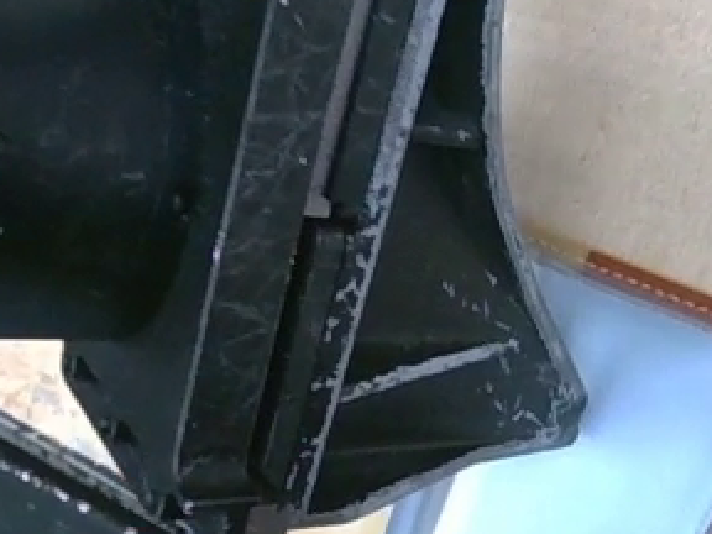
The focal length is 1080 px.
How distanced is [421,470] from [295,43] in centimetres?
8.5

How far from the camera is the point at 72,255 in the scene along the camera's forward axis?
129 millimetres

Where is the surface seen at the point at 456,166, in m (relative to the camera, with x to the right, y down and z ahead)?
(0.015, -0.015, 0.165)

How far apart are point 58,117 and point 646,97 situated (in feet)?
0.435

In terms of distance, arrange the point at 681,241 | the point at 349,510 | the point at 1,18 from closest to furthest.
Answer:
the point at 1,18 < the point at 349,510 < the point at 681,241

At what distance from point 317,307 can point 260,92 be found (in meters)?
0.034

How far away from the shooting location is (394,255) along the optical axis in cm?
16.9

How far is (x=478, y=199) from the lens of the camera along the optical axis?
16.9 centimetres

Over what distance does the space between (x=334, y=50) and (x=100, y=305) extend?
0.142ft

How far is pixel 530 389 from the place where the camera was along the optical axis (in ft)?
0.650

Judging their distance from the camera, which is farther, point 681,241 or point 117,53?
point 681,241

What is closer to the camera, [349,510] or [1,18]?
[1,18]

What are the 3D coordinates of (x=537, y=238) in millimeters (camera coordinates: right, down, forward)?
(38, -6, 230)

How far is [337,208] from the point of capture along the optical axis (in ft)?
0.455

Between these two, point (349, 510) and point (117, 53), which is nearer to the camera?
point (117, 53)

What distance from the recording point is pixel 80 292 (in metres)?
0.133

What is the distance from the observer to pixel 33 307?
0.132 m

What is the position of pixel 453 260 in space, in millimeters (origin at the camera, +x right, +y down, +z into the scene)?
(16, -1, 177)

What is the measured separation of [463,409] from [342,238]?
6.0 cm

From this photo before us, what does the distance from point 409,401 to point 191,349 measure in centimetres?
6.0

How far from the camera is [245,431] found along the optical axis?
5.40 inches

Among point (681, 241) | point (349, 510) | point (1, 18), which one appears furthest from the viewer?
point (681, 241)

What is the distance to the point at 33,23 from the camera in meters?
0.121
